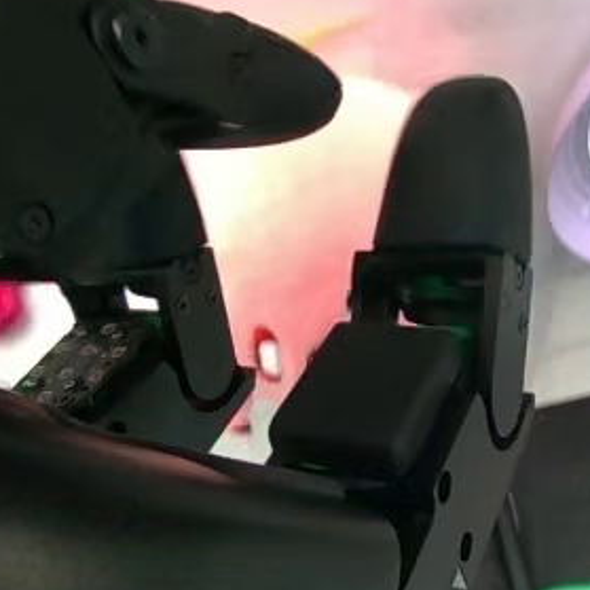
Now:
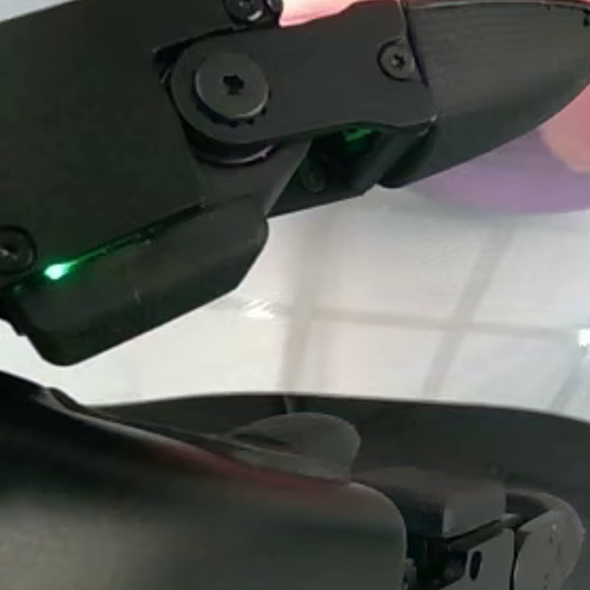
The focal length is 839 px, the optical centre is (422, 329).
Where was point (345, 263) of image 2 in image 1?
[567, 314]
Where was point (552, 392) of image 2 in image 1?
out of view
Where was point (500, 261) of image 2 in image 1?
out of view
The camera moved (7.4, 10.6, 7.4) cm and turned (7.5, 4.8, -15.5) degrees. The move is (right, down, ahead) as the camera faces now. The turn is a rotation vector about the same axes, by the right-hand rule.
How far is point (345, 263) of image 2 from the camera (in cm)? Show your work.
Match in image 1: (567, 314)
Lens distortion: small
With the camera's turn undone = (567, 314) rotated by (-7.5, -4.8, 15.5) degrees = (481, 452)
Parallax in y = 452 - 263 = 189 px
Pixels from centre = 452 - 329 = 123 px
Depth = (focal length × move down - pixels from centre × move ahead) / parallax = (839 × 10.6 - 123 × 7.4) / 189 = (8893.4 - 910.2) / 189 = 7983.2 / 189 = 42.2 cm
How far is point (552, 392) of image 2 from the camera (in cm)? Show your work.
Match in image 1: out of view, so can't triangulate
Estimated depth ≈ 54.1 cm
